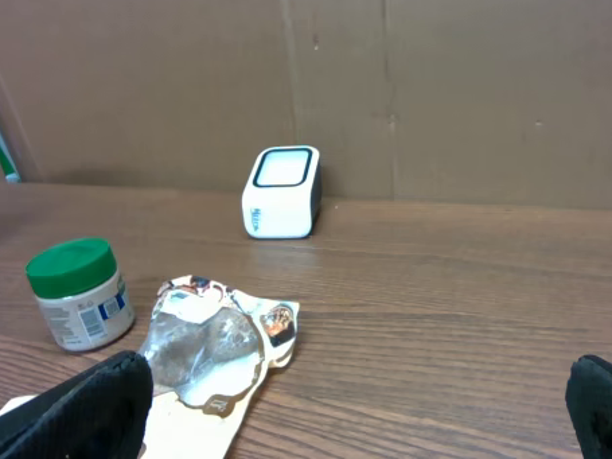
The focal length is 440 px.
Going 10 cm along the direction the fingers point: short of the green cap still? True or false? true
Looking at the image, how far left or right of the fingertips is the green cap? 24.8 cm to the left
